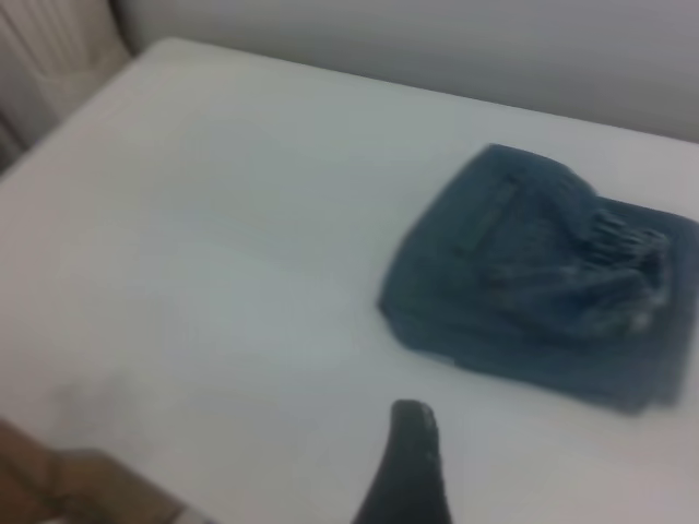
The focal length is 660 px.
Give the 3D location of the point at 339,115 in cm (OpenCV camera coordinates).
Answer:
(-0.6, -20.2, 87.8)

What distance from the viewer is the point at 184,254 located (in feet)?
2.502

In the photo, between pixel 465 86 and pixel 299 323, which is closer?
pixel 299 323

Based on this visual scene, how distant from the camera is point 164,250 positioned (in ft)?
2.531

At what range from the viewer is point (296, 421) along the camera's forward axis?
1.980ft

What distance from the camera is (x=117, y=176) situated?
877mm

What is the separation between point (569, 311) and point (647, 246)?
9.6 cm

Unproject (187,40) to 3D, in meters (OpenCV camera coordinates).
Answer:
(-0.253, -0.367, 1.080)

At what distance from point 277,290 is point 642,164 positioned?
1.373ft

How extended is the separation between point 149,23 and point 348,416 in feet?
2.855

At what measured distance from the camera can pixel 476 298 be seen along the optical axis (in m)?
0.612

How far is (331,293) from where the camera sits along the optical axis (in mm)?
689

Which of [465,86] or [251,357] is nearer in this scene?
[251,357]

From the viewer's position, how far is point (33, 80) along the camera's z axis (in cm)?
112.4

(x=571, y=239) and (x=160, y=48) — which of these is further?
(x=160, y=48)

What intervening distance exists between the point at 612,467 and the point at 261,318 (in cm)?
35.1

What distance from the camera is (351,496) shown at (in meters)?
0.555

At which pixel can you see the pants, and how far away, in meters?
[535, 285], 0.565 meters
